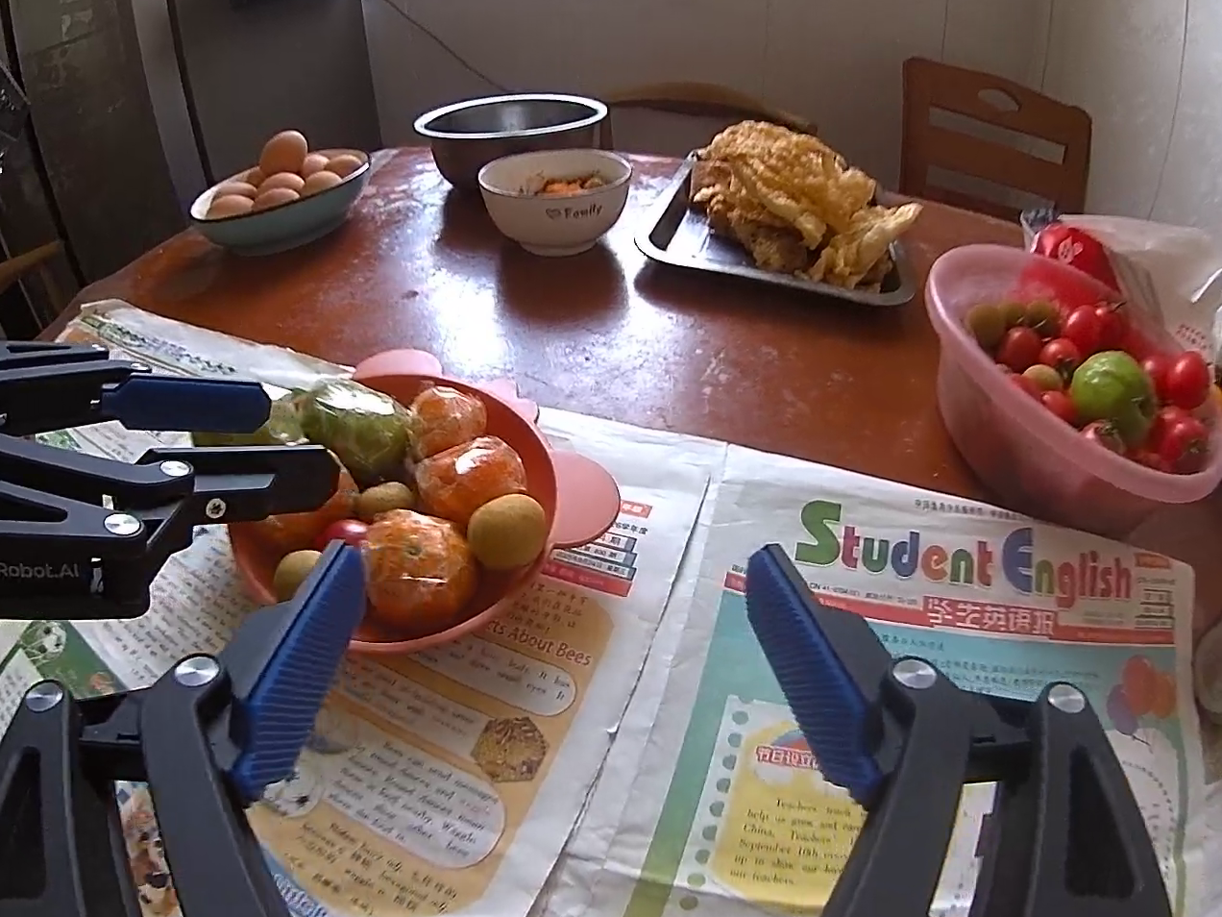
**Question:** Please compare the steel bowl at (521, 115) and the pink translucent tub and say which is nearer to the camera. Reply in plain English.
**Answer:** The pink translucent tub.

**Question:** Tell me the width of the white bowl at (548, 224) in the real world. Reply in plain English.
**Answer:** It's about 10.2 centimetres across.

**Question:** distance camera the orange bowl at (259, 557)
Reply in plain English.
**Answer:** It's 21.2 centimetres away.

